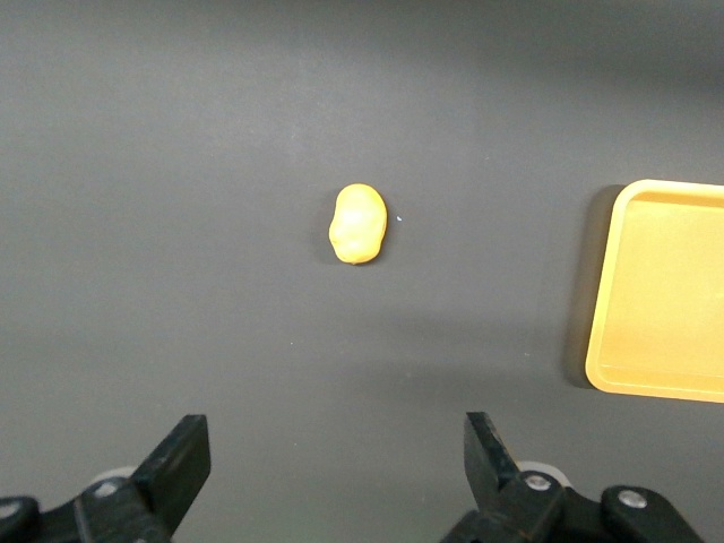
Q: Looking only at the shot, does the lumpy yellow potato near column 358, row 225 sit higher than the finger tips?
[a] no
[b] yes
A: [b] yes
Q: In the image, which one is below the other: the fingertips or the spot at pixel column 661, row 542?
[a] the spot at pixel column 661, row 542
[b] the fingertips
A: [a] the spot at pixel column 661, row 542
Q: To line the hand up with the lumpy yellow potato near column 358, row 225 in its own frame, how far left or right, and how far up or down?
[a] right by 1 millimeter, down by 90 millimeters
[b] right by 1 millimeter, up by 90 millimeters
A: [b] right by 1 millimeter, up by 90 millimeters
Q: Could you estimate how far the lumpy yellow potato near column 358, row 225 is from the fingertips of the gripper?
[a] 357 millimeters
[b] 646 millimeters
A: [a] 357 millimeters
